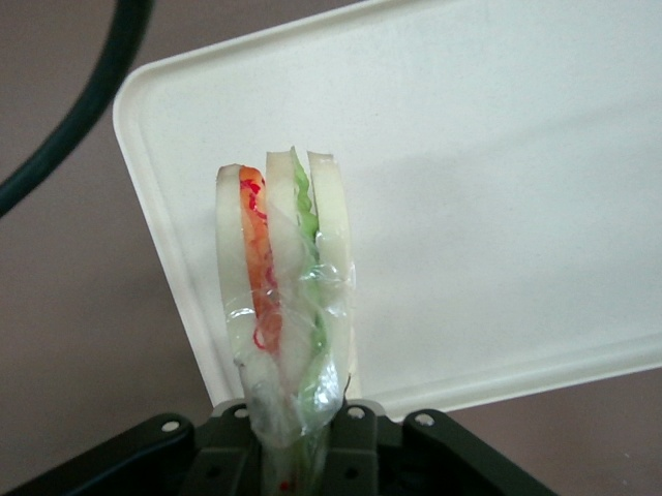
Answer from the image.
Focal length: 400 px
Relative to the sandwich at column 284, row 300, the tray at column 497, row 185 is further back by 14 cm.
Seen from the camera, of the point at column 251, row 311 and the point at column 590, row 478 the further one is the point at column 590, row 478.
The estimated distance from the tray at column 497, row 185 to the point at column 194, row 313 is 22 cm.
